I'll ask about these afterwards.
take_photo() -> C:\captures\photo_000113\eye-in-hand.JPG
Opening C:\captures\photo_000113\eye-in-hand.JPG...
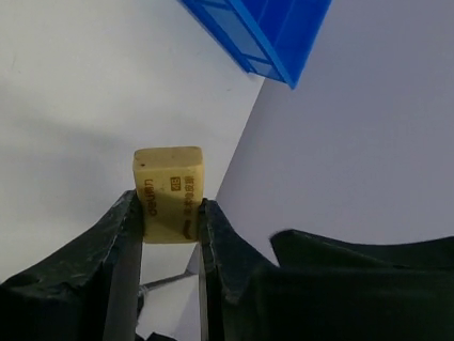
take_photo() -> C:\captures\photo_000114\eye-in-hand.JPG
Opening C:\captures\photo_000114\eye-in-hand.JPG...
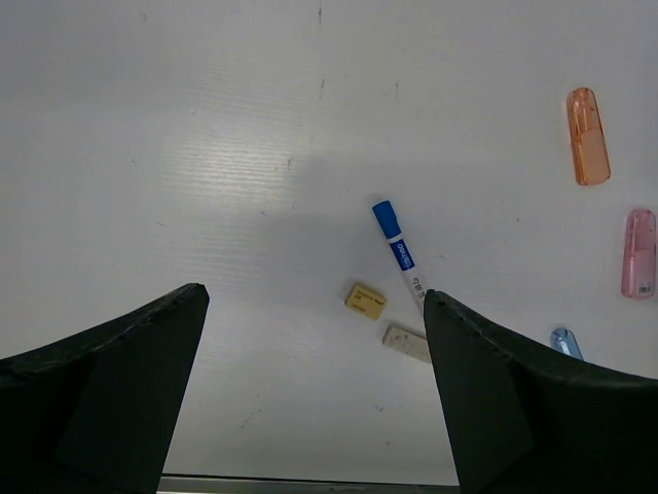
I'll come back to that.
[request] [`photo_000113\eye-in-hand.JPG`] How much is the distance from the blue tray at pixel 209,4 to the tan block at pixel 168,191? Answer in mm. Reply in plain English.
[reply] A string stretched from the blue tray at pixel 209,4 to the tan block at pixel 168,191 would measure 346 mm.
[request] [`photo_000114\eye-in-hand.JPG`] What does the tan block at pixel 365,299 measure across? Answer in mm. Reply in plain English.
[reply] The span of the tan block at pixel 365,299 from edge to edge is 35 mm.
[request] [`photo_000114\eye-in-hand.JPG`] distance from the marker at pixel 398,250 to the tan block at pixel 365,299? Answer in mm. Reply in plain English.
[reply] The marker at pixel 398,250 and the tan block at pixel 365,299 sit about 53 mm from each other.
